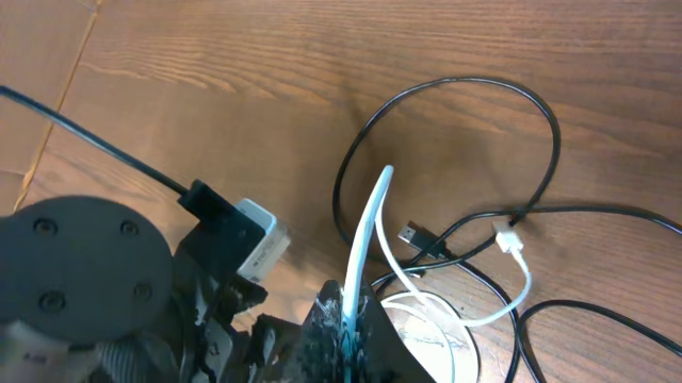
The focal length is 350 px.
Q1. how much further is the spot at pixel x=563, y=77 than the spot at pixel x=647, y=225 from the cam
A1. 4.5 cm

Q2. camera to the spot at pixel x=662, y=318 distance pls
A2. 22.6 cm

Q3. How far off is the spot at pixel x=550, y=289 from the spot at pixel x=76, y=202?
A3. 29.8 cm

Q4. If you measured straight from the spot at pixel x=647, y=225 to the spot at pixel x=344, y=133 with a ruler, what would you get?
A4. 26.3 cm

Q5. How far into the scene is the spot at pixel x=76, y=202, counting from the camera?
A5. 13.3 cm

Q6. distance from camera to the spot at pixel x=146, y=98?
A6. 57.4 cm

